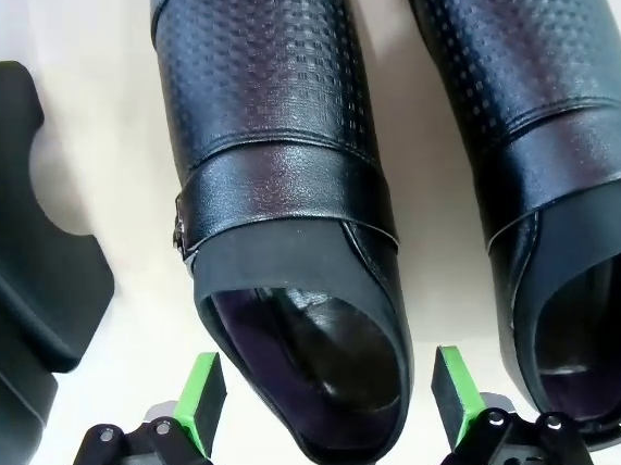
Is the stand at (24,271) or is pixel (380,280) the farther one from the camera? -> The stand at (24,271)
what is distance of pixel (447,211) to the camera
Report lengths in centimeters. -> Approx. 19.0 cm
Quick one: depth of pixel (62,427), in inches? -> Approx. 14.7 in
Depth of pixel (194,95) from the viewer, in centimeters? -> Approx. 12.1 cm
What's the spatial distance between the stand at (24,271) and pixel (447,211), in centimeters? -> Approx. 22.7 cm
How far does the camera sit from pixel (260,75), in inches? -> Approx. 4.5 in
